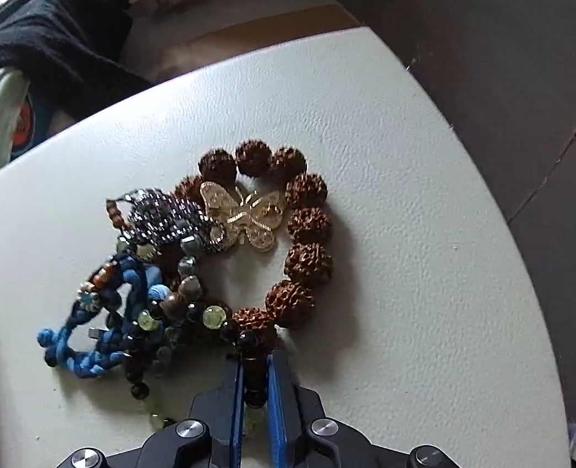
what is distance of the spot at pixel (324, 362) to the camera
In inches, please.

4.9 in from the camera.

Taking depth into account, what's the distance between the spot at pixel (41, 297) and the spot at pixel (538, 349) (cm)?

Just about 25.6 cm.

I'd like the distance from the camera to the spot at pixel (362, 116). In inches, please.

About 6.9 in.

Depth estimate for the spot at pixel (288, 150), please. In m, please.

Looks like 0.150 m.

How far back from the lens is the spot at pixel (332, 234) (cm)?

It's 14.5 cm away.

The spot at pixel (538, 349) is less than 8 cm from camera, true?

No.

